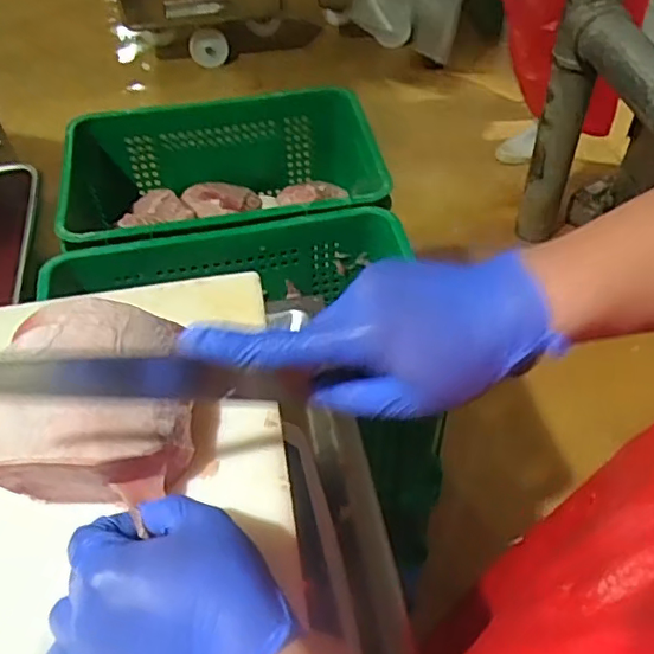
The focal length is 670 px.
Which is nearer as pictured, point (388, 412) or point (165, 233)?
point (388, 412)

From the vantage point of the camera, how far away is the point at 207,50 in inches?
107.18

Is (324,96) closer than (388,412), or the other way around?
(388,412)

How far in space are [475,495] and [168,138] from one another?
3.558 ft

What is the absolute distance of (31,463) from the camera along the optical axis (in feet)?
1.195

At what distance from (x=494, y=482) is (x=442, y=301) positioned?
1390mm

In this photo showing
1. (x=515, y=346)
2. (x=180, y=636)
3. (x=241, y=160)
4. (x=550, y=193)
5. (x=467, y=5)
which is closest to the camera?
(x=180, y=636)

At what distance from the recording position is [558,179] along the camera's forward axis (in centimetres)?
206.5

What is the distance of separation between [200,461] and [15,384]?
149 mm

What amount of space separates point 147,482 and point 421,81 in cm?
264.2

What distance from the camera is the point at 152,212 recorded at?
47.69 inches

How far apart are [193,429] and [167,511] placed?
7.8 centimetres

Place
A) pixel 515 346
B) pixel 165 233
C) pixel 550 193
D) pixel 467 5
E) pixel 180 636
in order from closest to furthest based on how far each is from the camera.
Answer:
pixel 180 636 < pixel 515 346 < pixel 165 233 < pixel 550 193 < pixel 467 5

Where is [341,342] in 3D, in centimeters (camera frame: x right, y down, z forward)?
(0.7, 0.8, 33.0)

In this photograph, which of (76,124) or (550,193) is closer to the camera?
(76,124)

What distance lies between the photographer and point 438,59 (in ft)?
8.498

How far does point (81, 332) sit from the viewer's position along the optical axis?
0.424 m

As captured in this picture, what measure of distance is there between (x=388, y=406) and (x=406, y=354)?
3.1cm

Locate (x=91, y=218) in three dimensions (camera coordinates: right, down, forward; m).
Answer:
(-0.455, -0.210, 1.296)

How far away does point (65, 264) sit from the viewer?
3.105 feet

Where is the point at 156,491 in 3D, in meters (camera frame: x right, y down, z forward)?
(-0.101, 0.098, 0.399)

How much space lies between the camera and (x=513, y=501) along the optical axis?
1.639 meters

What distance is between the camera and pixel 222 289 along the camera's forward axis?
1.743 feet
